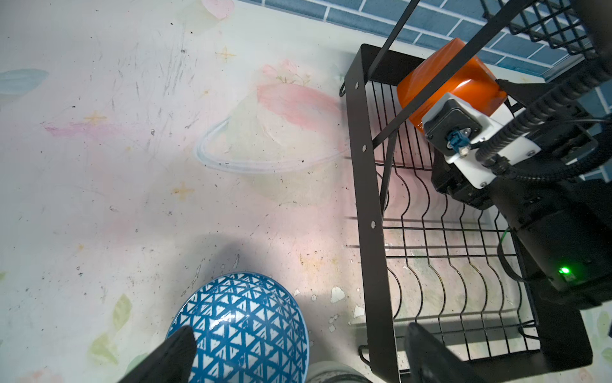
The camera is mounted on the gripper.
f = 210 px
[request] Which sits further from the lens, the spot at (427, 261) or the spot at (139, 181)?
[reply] Between the spot at (139, 181) and the spot at (427, 261), the greater distance from the camera belongs to the spot at (427, 261).
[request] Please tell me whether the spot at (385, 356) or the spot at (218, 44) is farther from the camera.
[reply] Comparing the spot at (385, 356) with the spot at (218, 44), the object at greater depth is the spot at (218, 44).
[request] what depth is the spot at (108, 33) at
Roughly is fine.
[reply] The picture puts the spot at (108, 33) at a depth of 30 cm.
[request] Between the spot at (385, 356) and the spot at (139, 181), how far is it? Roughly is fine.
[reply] The spot at (385, 356) lies at a distance from the spot at (139, 181) of about 33 cm.
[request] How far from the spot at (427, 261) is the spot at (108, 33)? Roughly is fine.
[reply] Straight-line distance, the spot at (108, 33) to the spot at (427, 261): 55 cm.
